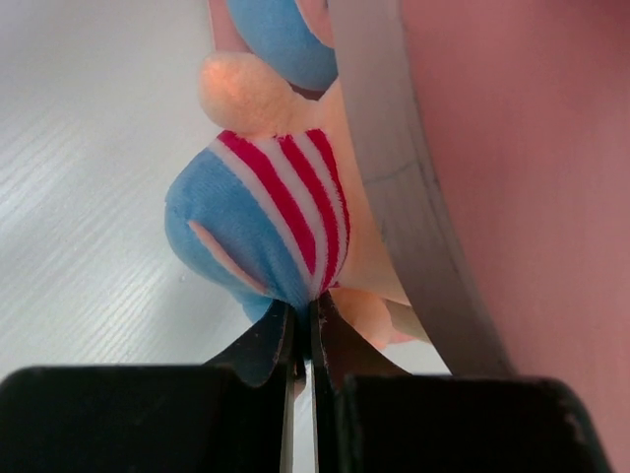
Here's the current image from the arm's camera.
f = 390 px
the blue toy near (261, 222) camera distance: 114 mm.
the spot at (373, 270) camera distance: 125 mm.
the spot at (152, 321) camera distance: 208 mm.
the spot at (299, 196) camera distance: 117 mm.
